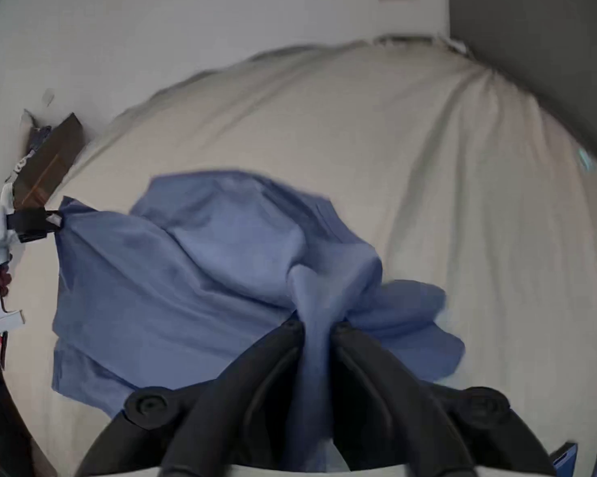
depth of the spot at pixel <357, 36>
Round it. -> 71 cm
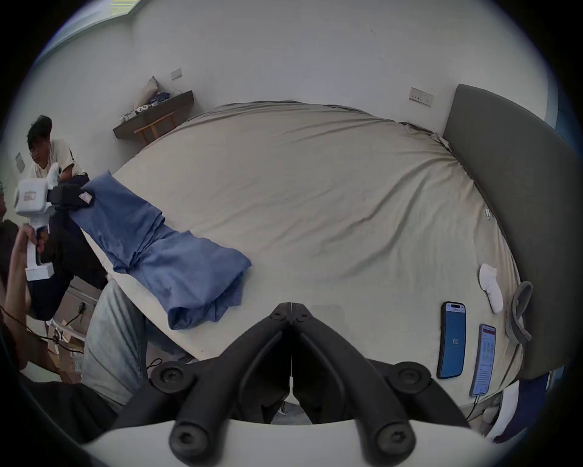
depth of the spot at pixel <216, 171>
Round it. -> 50 cm
